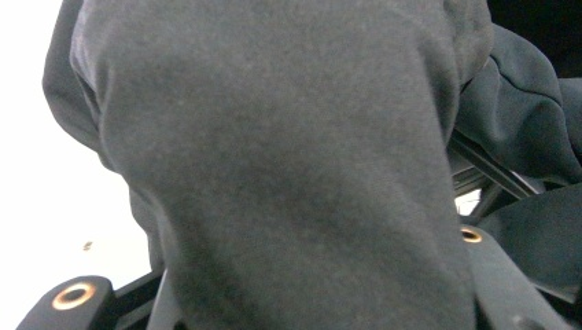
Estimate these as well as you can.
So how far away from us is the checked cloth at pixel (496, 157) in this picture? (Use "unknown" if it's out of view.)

unknown

